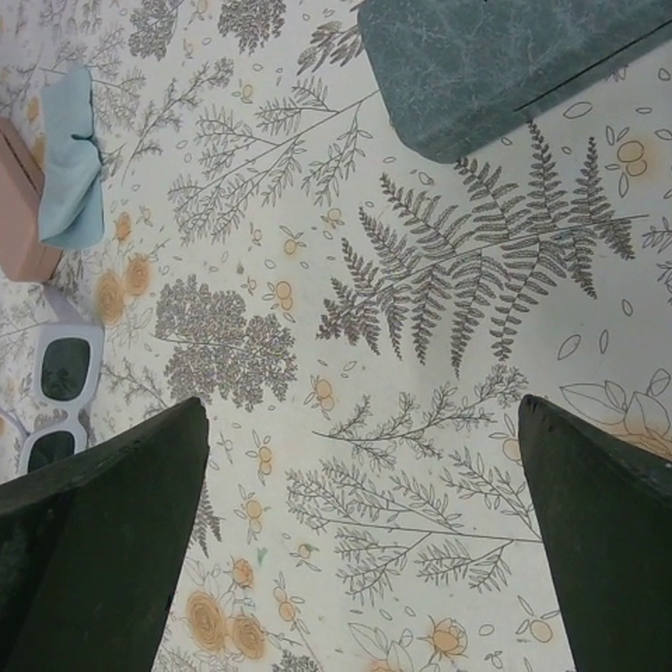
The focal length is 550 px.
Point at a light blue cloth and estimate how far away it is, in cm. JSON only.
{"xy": [70, 213], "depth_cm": 41.0}
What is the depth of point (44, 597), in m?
0.074
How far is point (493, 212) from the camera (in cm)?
23.3
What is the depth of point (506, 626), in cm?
23.8
